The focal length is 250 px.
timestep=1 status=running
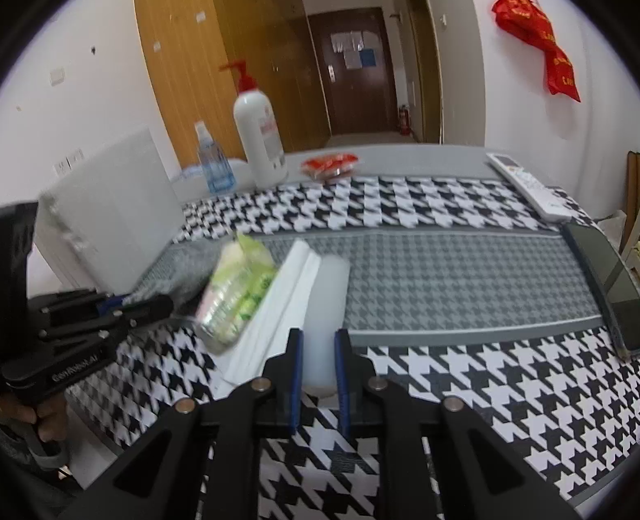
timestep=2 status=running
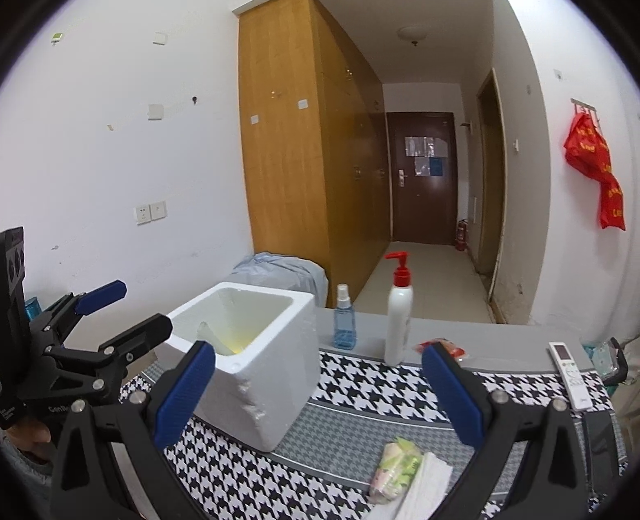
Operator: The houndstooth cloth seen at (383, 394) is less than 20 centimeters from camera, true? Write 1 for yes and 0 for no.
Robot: 0
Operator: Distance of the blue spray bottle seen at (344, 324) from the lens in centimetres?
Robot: 45.0 centimeters
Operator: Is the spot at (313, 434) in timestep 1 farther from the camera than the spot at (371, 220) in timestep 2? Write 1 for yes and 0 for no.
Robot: 0
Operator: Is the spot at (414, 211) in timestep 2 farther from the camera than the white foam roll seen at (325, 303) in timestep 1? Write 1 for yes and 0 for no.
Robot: 1
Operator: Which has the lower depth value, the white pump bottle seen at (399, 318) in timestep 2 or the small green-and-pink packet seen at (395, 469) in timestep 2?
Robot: the small green-and-pink packet
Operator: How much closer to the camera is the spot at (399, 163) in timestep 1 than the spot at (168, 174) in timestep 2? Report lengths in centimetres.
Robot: 71.9 centimeters
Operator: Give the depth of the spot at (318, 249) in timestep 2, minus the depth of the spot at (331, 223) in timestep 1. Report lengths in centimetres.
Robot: 132.3 centimeters
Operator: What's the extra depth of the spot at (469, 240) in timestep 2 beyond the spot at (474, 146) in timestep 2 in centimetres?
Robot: 63.0 centimeters
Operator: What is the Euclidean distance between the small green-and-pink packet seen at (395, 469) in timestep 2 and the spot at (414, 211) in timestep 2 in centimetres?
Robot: 378.1 centimeters
